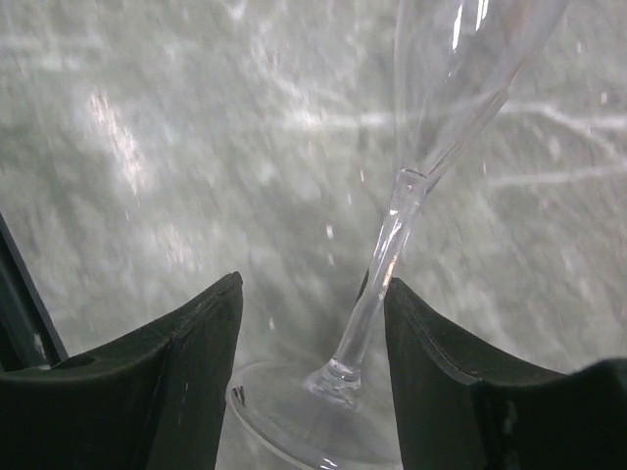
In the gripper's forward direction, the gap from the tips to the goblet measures 8.6 cm.
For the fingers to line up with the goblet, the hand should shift 6.1 cm to the right.
